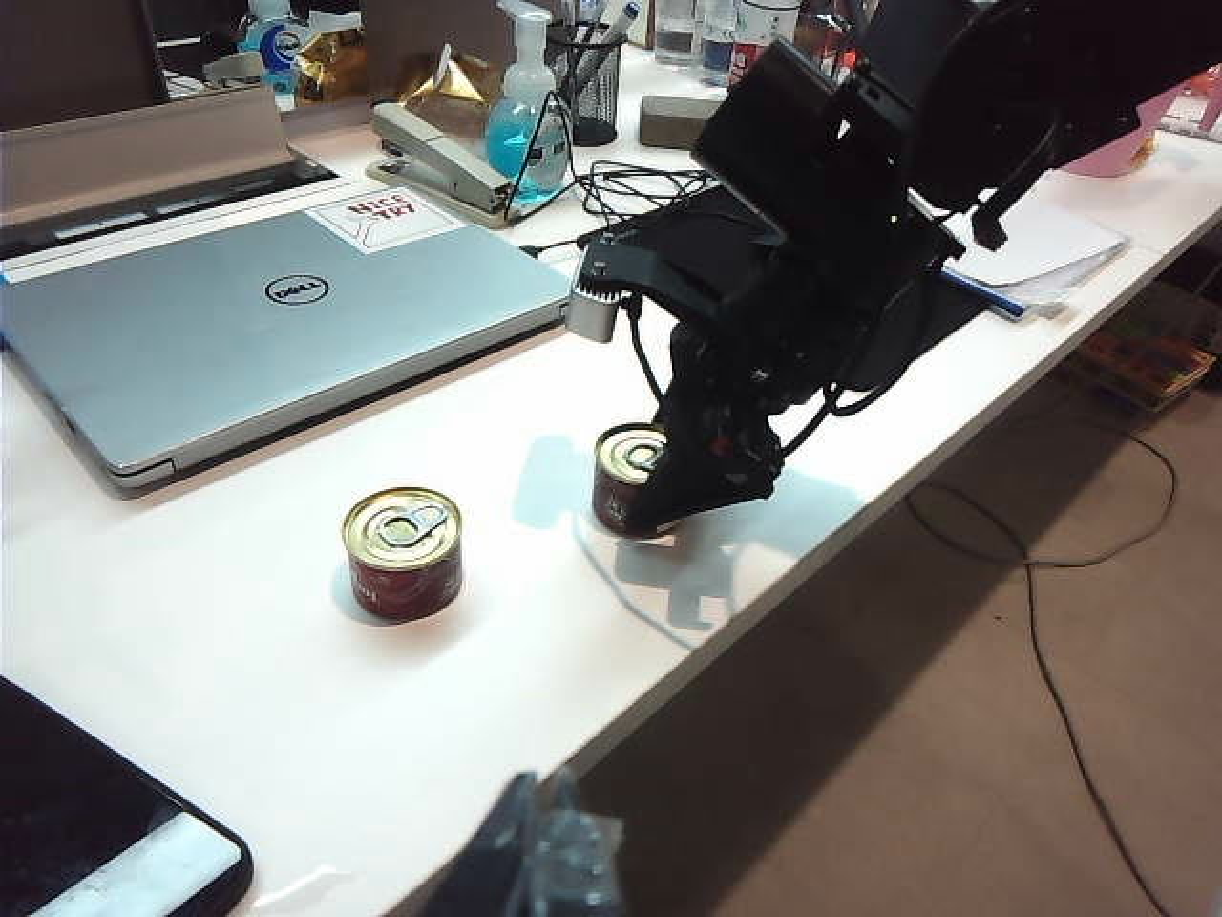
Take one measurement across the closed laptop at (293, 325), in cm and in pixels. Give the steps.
Actual size ≈ 32.1 cm
Edge pixels: (47, 393), (535, 260)
Size in the image = √((535 − 47)² + (393 − 260)²) = 506 px
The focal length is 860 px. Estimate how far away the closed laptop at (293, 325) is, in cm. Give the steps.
Distance from the camera = focal length × actual size / size in the image = 860 × 32.1 / 506 = 54.6 cm
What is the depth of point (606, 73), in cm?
89.4
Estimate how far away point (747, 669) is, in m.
1.407
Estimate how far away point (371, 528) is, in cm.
40.0
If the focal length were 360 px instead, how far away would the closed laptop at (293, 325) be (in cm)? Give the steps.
Distance from the camera = focal length × actual size / size in the image = 360 × 32.1 / 506 = 22.8 cm
